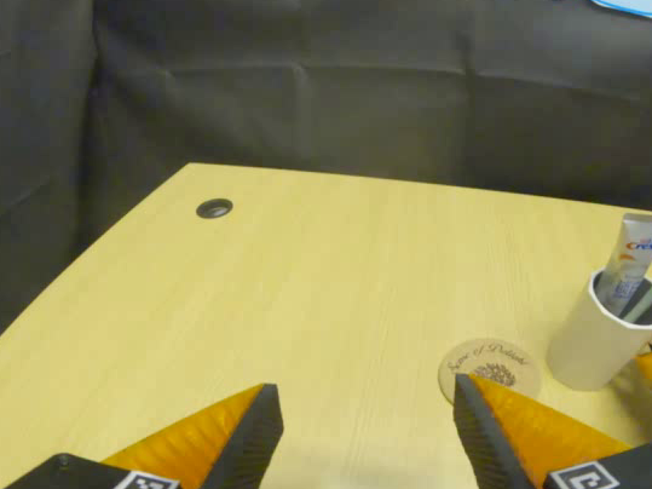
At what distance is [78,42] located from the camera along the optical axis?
0.776 metres

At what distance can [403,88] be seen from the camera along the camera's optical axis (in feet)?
2.371

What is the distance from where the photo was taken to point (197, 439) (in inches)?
4.02

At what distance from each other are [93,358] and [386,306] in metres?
0.382

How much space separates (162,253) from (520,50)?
0.782 meters

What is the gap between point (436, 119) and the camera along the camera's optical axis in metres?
0.739

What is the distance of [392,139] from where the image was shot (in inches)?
31.22

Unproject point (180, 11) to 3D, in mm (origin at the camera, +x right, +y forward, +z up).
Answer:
(-371, 734, 630)

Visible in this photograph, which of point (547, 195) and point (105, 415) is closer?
point (105, 415)

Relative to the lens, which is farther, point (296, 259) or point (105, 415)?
point (296, 259)

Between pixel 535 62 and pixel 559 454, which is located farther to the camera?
pixel 535 62

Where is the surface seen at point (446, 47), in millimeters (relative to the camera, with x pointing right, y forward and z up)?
(232, 645, 439)

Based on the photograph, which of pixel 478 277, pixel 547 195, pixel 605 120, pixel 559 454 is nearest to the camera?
pixel 559 454

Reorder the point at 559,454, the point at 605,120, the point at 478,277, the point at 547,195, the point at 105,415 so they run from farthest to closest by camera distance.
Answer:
the point at 547,195
the point at 605,120
the point at 478,277
the point at 105,415
the point at 559,454

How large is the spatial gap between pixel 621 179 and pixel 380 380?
729 mm

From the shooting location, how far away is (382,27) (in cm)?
65.7

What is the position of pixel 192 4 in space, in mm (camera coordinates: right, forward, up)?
(-336, 717, 638)

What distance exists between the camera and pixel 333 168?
0.872 metres

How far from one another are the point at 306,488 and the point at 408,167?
721 millimetres

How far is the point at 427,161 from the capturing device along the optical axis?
31.37 inches

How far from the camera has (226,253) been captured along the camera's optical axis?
0.586 m

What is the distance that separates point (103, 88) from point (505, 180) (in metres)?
1.123

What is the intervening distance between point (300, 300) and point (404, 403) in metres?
0.203
